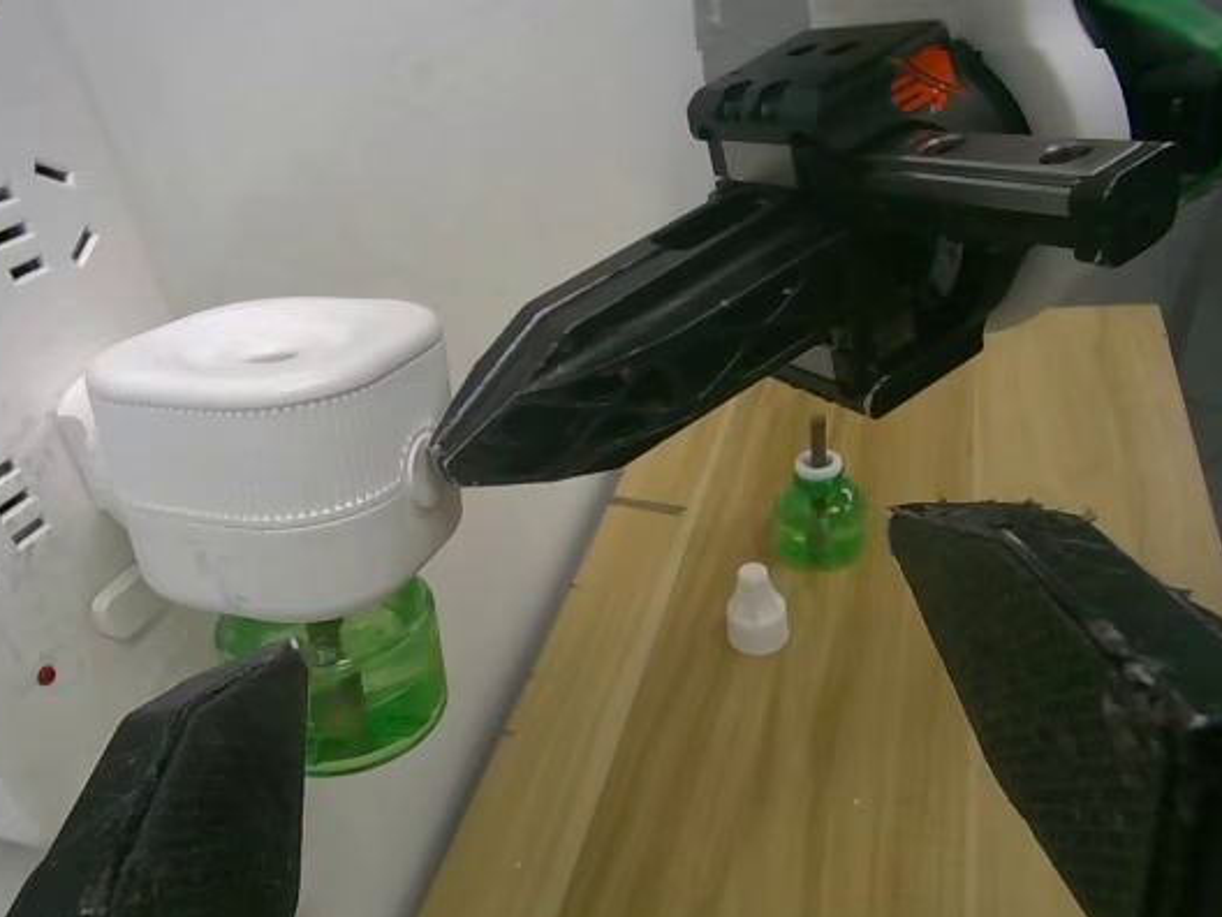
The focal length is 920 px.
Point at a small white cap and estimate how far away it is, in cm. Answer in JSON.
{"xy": [755, 612], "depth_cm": 43.4}
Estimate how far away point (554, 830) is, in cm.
37.7
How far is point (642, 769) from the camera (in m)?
0.395
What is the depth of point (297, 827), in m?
0.095
